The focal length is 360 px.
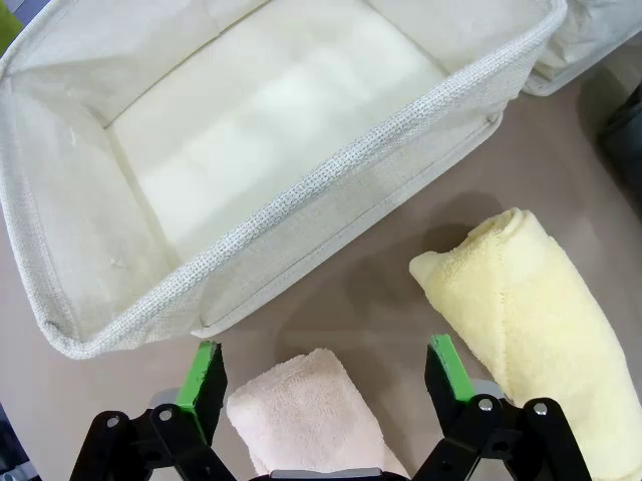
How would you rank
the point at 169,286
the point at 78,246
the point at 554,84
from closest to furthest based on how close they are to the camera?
1. the point at 169,286
2. the point at 78,246
3. the point at 554,84

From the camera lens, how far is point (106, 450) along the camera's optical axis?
7.3cm

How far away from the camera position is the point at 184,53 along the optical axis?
0.851 ft

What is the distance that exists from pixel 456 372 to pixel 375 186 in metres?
0.106

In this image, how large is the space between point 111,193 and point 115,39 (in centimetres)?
11.5

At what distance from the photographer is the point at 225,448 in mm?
239

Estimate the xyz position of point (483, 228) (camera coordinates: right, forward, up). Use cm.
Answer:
(9.1, 19.0, 1.0)

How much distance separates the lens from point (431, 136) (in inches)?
6.40

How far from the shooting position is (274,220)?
118mm

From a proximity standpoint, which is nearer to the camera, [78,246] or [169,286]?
[169,286]

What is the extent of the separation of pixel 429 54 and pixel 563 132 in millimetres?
122

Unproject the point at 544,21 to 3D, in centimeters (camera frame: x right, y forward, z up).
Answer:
(9.4, 11.0, 9.4)

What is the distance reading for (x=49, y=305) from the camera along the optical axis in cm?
12.8

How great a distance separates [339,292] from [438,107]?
151mm

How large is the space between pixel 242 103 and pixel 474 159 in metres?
0.179

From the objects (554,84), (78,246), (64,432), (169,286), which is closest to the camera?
(169,286)

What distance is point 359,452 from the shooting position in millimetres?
171

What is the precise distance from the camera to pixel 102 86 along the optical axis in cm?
23.2

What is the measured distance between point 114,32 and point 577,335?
1.136 feet

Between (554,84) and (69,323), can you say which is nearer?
(69,323)

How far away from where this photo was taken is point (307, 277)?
246 millimetres

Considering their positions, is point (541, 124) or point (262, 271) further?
point (541, 124)

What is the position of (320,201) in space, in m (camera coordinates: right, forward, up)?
(0.000, 0.137, 0.017)
